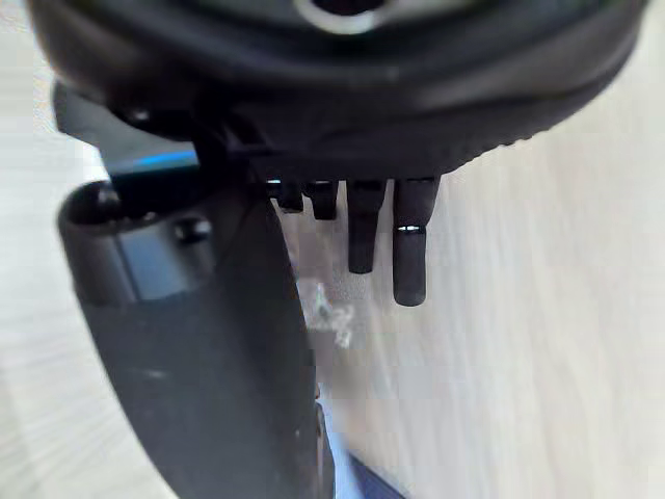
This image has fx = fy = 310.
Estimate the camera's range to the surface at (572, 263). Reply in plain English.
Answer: The scene depth at the surface at (572, 263) is 10.0 centimetres.
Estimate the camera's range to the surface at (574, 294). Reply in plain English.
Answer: The scene depth at the surface at (574, 294) is 10.1 centimetres.
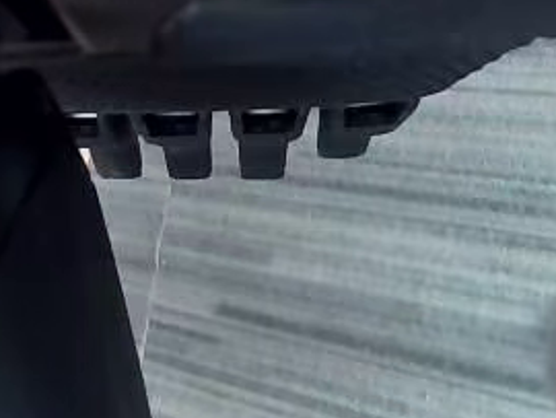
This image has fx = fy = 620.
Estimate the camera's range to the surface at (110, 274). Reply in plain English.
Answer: The scene depth at the surface at (110, 274) is 7.0 centimetres.
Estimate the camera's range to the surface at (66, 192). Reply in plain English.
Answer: The scene depth at the surface at (66, 192) is 6.2 centimetres.
